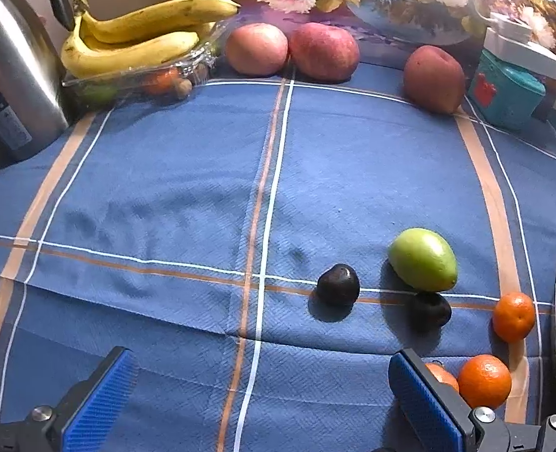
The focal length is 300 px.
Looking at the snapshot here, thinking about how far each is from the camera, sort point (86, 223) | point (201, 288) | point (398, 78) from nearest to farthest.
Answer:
point (201, 288) < point (86, 223) < point (398, 78)

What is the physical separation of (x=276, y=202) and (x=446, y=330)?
6.13 inches

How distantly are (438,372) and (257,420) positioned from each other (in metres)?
0.109

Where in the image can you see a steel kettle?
(3, 65)

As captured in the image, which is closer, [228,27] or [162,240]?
[162,240]

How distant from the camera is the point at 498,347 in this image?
0.555 ft

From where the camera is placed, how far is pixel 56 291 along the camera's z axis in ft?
0.612

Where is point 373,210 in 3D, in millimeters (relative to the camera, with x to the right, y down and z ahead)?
(73, -13, 226)

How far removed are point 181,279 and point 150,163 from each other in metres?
0.119

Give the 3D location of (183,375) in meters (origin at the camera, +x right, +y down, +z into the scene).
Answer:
(-0.058, 0.091, 0.163)

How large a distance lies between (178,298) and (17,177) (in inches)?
10.72

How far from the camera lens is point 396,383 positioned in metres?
0.097

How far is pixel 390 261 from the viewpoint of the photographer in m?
0.196

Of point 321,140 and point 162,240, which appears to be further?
point 321,140

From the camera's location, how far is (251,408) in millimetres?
154

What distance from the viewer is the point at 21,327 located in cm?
16.9

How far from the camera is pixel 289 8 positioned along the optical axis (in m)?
0.310

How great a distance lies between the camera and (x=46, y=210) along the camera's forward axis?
228 mm

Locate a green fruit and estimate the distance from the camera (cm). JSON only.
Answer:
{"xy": [423, 259], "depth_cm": 16.9}

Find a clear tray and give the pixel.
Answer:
(136, 86)
